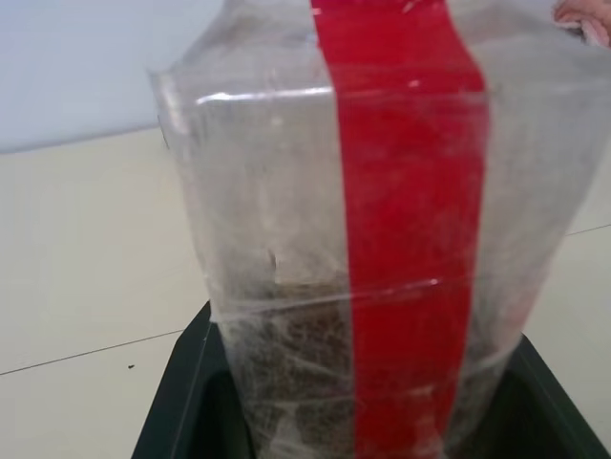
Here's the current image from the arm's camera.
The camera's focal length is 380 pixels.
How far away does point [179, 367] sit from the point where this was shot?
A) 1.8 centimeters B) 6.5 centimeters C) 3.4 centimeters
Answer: B
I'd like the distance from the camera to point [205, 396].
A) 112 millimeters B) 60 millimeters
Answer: B
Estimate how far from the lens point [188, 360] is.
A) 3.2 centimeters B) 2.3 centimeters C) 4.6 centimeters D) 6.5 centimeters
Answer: D
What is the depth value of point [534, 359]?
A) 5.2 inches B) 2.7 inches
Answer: B
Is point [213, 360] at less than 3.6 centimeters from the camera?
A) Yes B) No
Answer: B
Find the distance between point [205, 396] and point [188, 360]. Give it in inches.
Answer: 0.3 inches
